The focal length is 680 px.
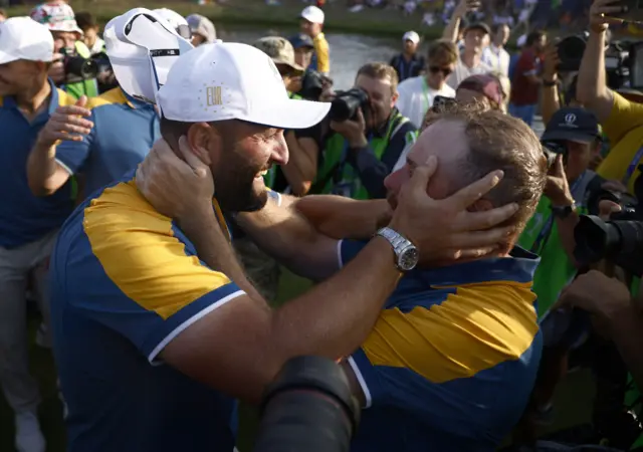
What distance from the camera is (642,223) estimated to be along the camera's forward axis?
6.59ft

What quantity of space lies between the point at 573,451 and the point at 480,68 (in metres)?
5.58

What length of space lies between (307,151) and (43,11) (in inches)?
105

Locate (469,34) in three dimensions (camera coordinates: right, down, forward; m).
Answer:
(1.54, -1.99, 7.05)

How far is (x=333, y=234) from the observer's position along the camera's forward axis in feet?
6.80

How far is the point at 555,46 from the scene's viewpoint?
14.8ft

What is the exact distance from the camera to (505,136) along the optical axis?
1.41 m

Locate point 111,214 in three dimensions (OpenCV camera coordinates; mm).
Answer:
(-436, -24, 1401)

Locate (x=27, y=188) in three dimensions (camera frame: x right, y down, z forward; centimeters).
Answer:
(-143, -18, 330)

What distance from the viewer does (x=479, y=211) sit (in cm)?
142

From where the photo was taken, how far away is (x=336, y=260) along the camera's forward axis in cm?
193

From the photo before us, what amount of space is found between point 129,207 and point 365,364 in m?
0.59

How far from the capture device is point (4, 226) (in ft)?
10.9

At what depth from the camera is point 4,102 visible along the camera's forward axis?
3.30 metres

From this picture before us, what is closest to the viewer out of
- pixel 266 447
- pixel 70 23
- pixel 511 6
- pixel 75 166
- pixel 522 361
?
pixel 266 447

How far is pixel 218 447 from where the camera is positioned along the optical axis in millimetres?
1601

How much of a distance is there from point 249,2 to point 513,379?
1152 inches

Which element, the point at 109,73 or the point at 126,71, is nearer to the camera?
the point at 126,71

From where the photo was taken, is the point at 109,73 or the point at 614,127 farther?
the point at 109,73

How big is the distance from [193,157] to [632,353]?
1451 mm

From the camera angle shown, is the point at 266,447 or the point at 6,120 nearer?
the point at 266,447

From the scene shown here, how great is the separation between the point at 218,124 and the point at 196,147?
73 millimetres

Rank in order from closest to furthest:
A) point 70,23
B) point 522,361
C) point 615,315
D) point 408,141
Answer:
point 522,361 → point 615,315 → point 408,141 → point 70,23
